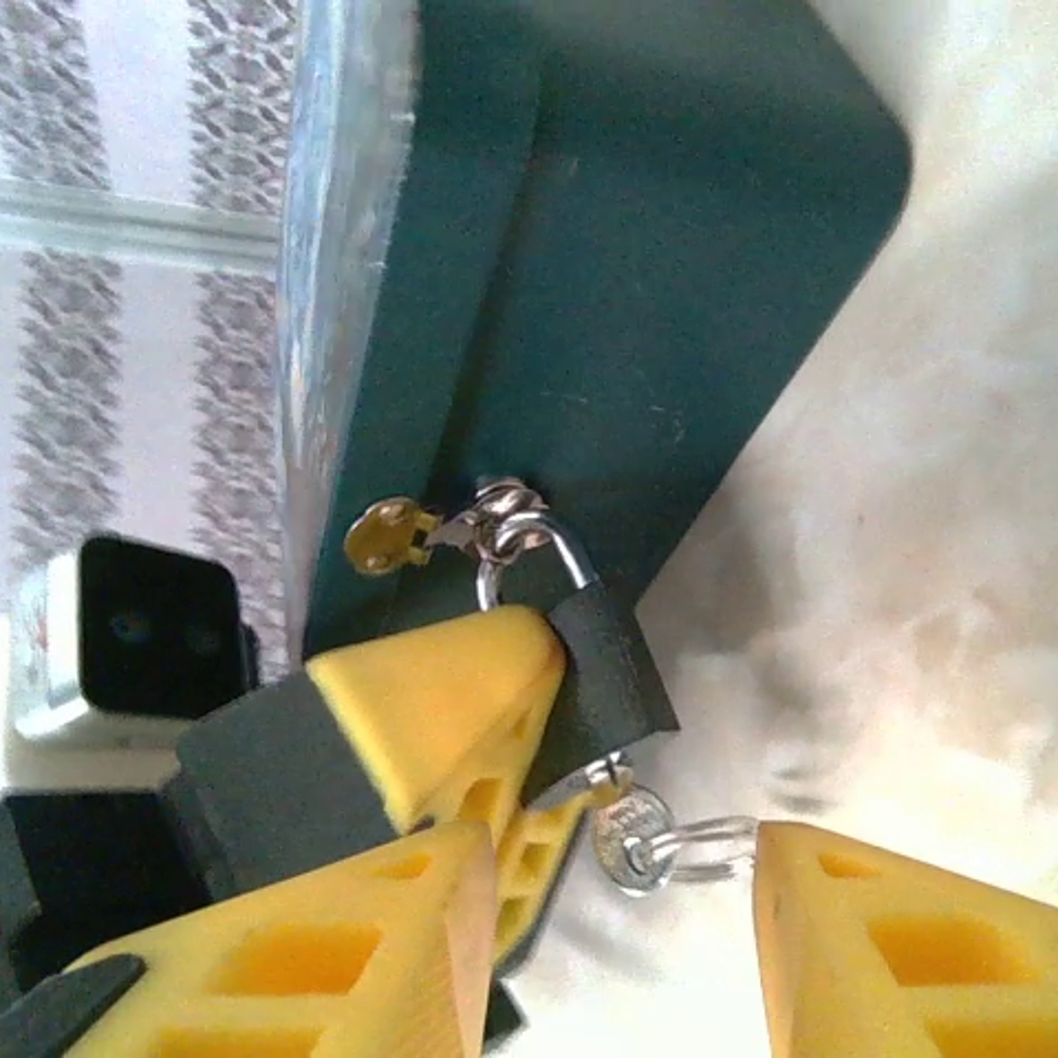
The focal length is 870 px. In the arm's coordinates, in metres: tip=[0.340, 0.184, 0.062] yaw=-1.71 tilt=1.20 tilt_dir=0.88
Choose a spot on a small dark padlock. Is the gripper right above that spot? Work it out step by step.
Small dark padlock: at (616, 657)
Where the gripper would land: (981, 809)
Offset right in the image ≈ -0.043 m
Offset up in the image ≈ 0.018 m
Image right, in the arm's axes = (cos(yaw), sin(yaw)) = (cos(-1.71), sin(-1.71)) = (-0.139, -0.990)
Image up, in the arm's axes = (-sin(yaw), cos(yaw)) = (0.990, -0.139)
Move = offset right × image right + offset up × image up = -0.043 × (-0.139, -0.990) + 0.018 × (0.990, -0.139) = (0.024, 0.040) m
Target = tip + move = (0.340, 0.184) + (0.024, 0.040) = (0.364, 0.224) m
Distance to move = √(0.024² + 0.040²) = 0.047 m
Lined up (within 0.02 m)? 0.047 ≥ 0.02, so no
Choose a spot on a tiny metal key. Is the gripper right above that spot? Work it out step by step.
Tiny metal key: at (629, 838)
Where the gripper would land: (981, 809)
Offset right in the image ≈ -0.048 m
Offset up in the image ≈ -0.013 m
Image right, in the arm's axes = (cos(yaw), sin(yaw)) = (cos(-1.71), sin(-1.71)) = (-0.139, -0.990)
Image up, in the arm's axes = (-sin(yaw), cos(yaw)) = (0.990, -0.139)
Move = offset right × image right + offset up × image up = -0.048 × (-0.139, -0.990) + (-0.013) × (0.990, -0.139) = (-0.006, 0.049) m
Target = tip + move = (0.340, 0.184) + (-0.006, 0.049) = (0.334, 0.233) m
Distance to move = √((-0.006)² + 0.049²) = 0.049 m
Lined up (within 0.02 m)? 0.049 ≥ 0.02, so no
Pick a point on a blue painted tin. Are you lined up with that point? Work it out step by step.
Blue painted tin: at (642, 221)
Where the gripper would land: (981, 809)
Offset right in the image ≈ -0.016 m
Offset up in the image ≈ 0.080 m
Image right, in the arm's axes = (cos(yaw), sin(yaw)) = (cos(-1.71), sin(-1.71)) = (-0.139, -0.990)
Image up, in the arm's axes = (-sin(yaw), cos(yaw)) = (0.990, -0.139)
Move = offset right × image right + offset up × image up = -0.016 × (-0.139, -0.990) + 0.080 × (0.990, -0.139) = (0.081, 0.005) m
Target = tip + move = (0.340, 0.184) + (0.081, 0.005) = (0.421, 0.189) m
Distance to move = √(0.081² + 0.005²) = 0.081 m
Lined up (within 0.02 m)? 0.081 ≥ 0.02, so no
